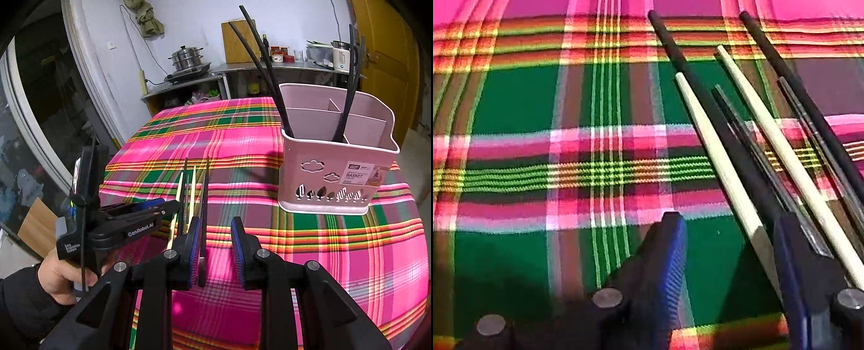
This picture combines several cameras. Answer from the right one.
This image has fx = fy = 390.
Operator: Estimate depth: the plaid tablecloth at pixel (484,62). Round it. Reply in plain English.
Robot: The depth of the plaid tablecloth at pixel (484,62) is 0.17 m.
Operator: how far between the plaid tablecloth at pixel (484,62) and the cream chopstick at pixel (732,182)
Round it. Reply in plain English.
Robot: The real-world distance between the plaid tablecloth at pixel (484,62) and the cream chopstick at pixel (732,182) is approximately 0.12 m.
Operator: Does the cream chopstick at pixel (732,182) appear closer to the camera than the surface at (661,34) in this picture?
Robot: Yes.
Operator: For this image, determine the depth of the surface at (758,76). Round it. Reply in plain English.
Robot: The surface at (758,76) lies at roughly 0.17 m from the camera.
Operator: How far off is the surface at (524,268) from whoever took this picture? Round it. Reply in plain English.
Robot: The surface at (524,268) has a depth from the camera of 0.12 m.
